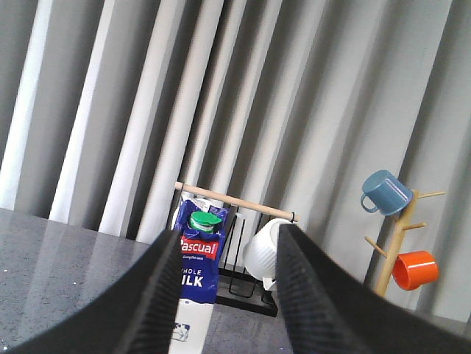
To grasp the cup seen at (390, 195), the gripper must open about 9.4 centimeters.
